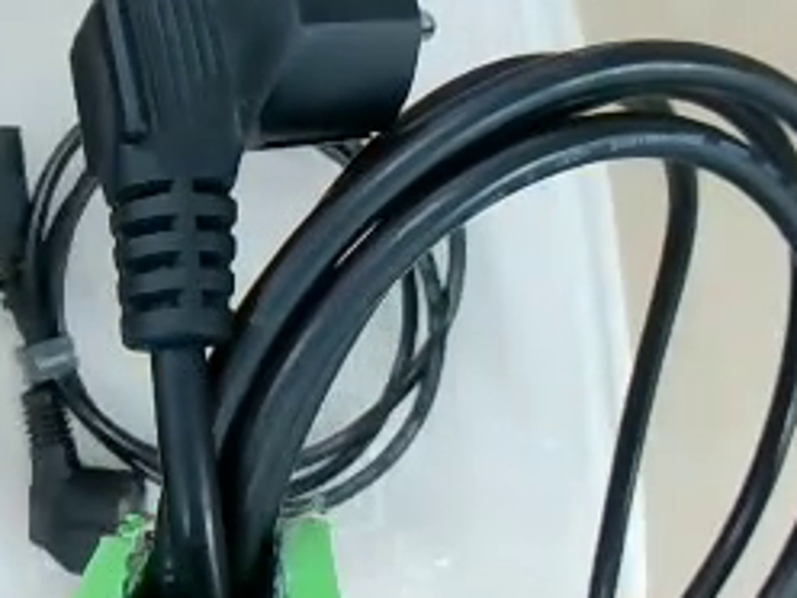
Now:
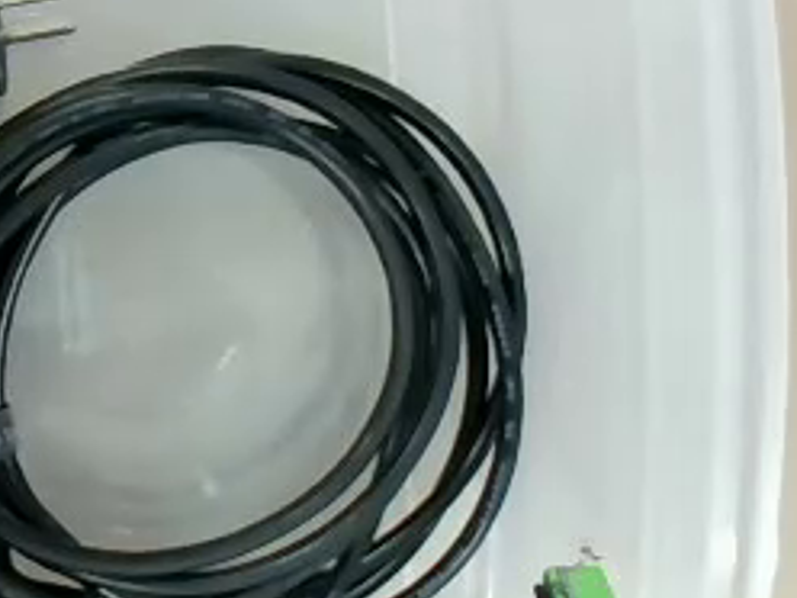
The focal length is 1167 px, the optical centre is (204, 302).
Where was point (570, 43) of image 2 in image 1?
[440, 36]
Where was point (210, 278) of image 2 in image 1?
hidden
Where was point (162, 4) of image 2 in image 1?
hidden
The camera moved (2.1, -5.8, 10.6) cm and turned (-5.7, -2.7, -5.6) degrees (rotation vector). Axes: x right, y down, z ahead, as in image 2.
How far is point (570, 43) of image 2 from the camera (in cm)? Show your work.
Match in image 1: (440, 36)
Lens distortion: too large to triangulate
Depth by eye ≈ 27.5 cm
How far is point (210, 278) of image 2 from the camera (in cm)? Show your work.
Match in image 1: hidden, so can't triangulate
Depth by eye ≈ 31.4 cm
